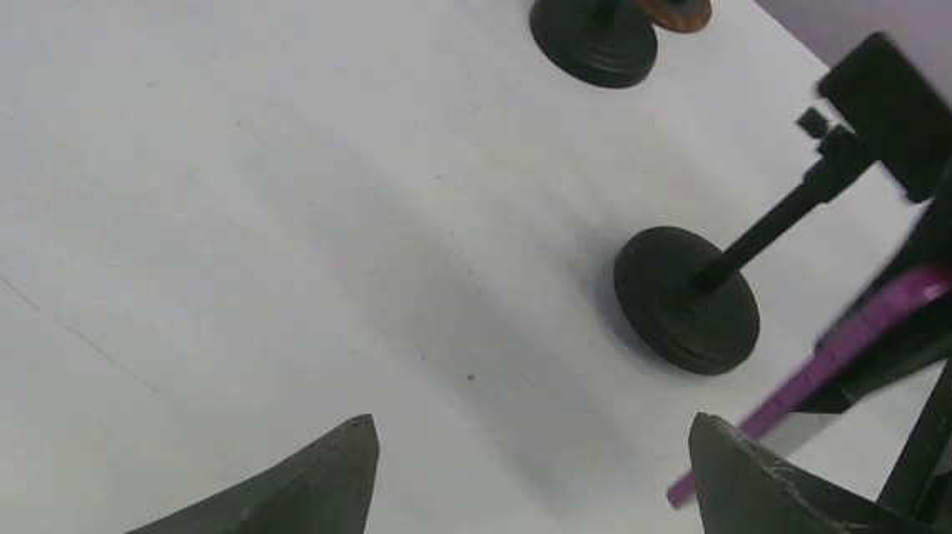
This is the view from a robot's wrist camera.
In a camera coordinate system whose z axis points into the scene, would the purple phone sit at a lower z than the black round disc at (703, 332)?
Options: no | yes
yes
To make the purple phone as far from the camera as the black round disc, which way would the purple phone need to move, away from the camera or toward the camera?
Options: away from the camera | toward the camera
away from the camera
